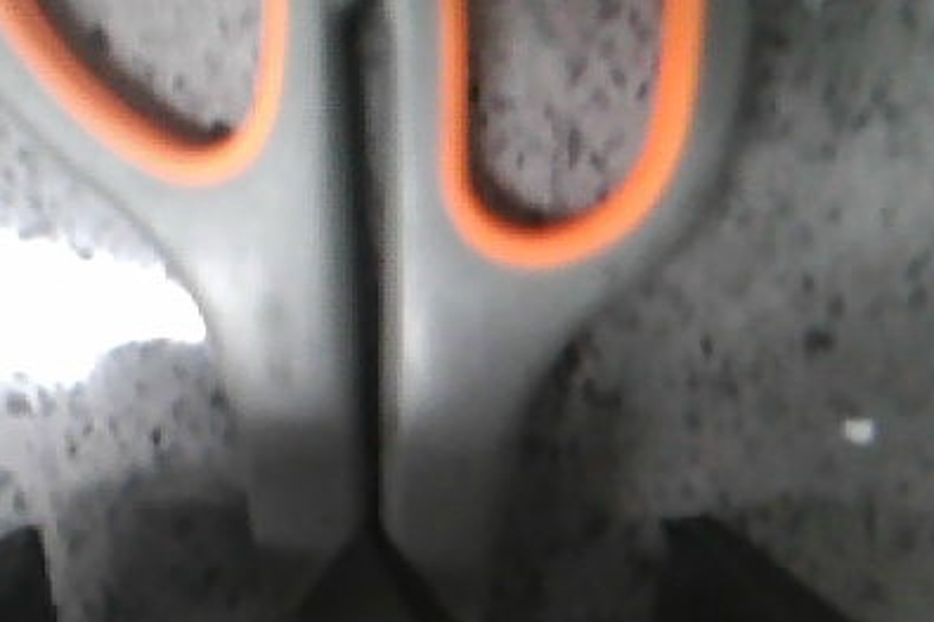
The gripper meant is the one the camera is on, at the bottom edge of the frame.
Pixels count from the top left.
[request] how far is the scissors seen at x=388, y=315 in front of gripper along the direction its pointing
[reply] The approach depth from the fingertips to the scissors seen at x=388, y=315 is about 0.9 cm.
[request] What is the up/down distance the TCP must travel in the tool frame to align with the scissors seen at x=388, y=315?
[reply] In tool coordinates, the vertical delta from the gripper's pointing axis to the scissors seen at x=388, y=315 is 2.9 cm up.
